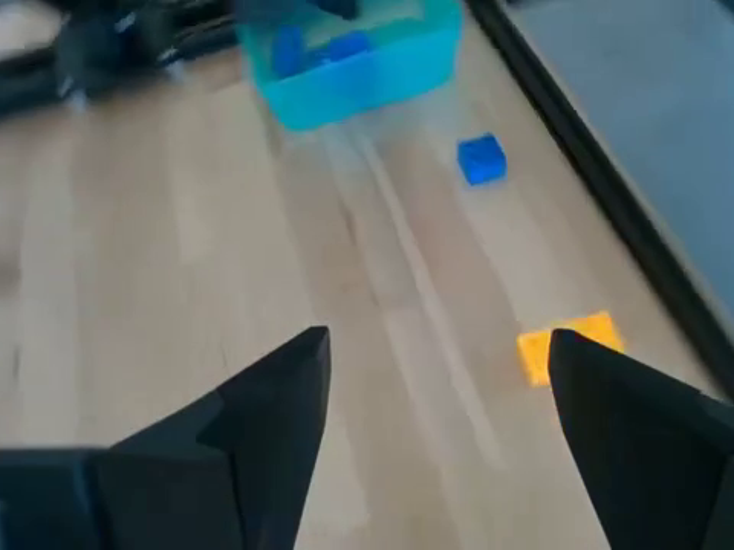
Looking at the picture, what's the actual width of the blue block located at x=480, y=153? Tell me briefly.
Maybe 3.6 centimetres.
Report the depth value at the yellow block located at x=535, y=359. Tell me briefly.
Depth: 33.3 centimetres.
